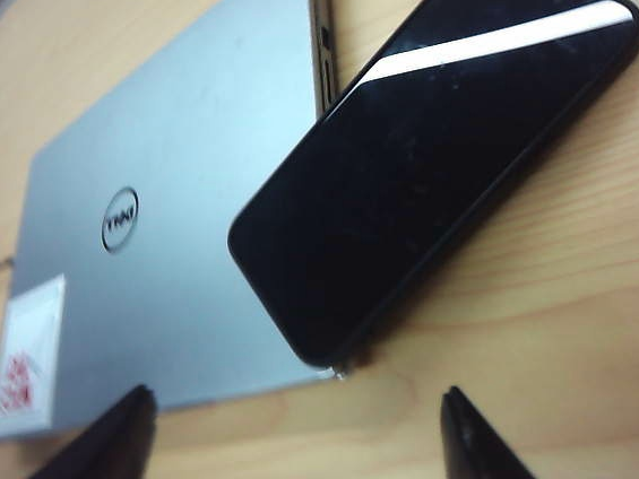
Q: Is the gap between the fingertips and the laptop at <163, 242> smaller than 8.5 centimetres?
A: No.
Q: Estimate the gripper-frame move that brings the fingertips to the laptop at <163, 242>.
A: 9.5 centimetres to the left, 8.1 centimetres down and 16.4 centimetres forward.
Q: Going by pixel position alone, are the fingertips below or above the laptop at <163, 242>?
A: Below.
